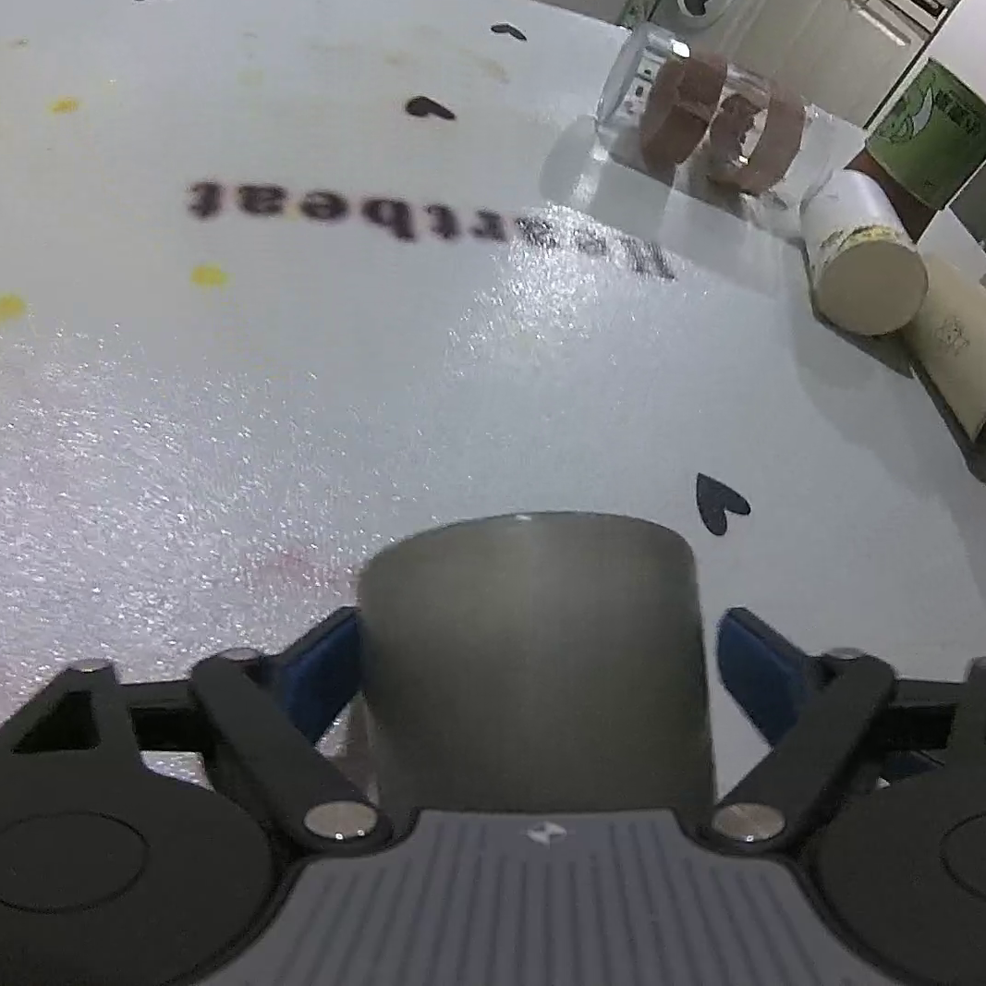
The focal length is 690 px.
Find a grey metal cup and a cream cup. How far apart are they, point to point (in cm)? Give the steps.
Grey metal cup: pixel (533, 654), depth ~ 10.8 cm
Cream cup: pixel (866, 257), depth ~ 31.6 cm
Gap in the image plane ~ 21.4 cm
Depth gap = 31.6 - 10.8 = 20.8 cm
Distance = sqrt(gap in the image plane**2 + depth gap**2) = sqrt(21.4**2 + 20.8**2) = 29.8 cm
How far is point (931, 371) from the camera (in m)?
0.354
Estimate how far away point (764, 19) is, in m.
2.101
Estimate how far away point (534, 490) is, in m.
0.214
